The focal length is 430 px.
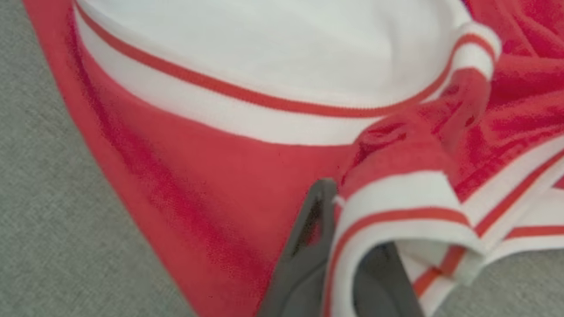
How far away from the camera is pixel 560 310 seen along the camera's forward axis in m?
0.132

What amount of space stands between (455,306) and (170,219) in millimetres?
98

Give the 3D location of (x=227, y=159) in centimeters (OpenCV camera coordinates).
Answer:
(-1.7, 0.0, 13.8)

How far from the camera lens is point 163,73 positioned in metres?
0.143

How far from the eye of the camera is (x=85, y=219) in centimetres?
15.3

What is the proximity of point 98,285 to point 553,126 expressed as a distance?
0.533 feet

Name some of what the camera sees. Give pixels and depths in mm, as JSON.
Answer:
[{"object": "garment", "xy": [181, 165], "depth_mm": 140}]

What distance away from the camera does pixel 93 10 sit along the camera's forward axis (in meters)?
0.147

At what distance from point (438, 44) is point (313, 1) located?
0.046m

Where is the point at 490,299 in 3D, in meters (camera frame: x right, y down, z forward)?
(0.070, 0.048, 0.134)

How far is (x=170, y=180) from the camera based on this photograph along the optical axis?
146mm

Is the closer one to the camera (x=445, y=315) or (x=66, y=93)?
(x=445, y=315)

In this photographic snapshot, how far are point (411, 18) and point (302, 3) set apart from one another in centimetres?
3.8

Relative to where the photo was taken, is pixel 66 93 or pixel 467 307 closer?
pixel 467 307

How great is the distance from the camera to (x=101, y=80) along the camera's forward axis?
5.88 inches

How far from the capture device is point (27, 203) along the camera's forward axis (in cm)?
15.6

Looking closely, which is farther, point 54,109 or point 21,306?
point 54,109

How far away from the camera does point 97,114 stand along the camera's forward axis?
157 millimetres
